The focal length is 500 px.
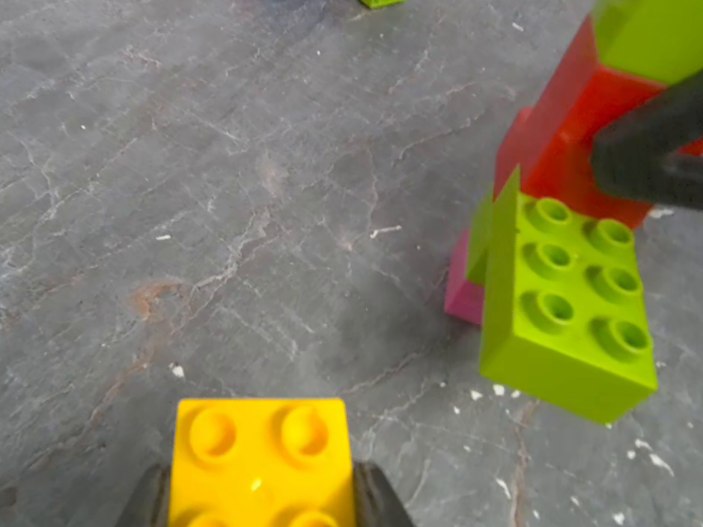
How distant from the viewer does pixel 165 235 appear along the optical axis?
0.617 ft

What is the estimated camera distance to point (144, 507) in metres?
0.08

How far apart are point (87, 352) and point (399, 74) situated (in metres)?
0.21

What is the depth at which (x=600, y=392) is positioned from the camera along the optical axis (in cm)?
13.1

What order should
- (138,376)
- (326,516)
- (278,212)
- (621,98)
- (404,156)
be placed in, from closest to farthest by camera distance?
(326,516) → (621,98) → (138,376) → (278,212) → (404,156)

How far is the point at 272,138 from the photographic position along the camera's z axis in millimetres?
233

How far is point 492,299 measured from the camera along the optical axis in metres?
0.14

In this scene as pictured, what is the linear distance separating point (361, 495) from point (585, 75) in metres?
0.11

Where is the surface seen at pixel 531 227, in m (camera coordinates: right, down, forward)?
(0.046, -0.010, 0.145)

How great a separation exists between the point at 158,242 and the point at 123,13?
161 millimetres

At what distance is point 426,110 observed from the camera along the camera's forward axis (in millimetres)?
271

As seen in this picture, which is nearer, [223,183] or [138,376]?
[138,376]

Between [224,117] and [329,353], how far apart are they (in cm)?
12.2

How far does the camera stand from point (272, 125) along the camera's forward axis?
0.24 meters

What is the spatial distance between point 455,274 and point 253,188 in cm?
8.8

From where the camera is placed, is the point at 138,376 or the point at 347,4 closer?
the point at 138,376

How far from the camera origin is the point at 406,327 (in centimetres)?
19.3

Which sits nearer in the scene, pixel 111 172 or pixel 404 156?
pixel 111 172

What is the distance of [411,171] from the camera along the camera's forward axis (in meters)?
0.24

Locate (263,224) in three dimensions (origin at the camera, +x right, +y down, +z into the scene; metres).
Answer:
(-0.037, -0.015, 0.203)

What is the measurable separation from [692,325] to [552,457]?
3.57 inches

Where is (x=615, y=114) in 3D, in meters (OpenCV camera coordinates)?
(0.063, -0.035, 0.135)

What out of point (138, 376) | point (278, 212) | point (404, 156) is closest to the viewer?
point (138, 376)
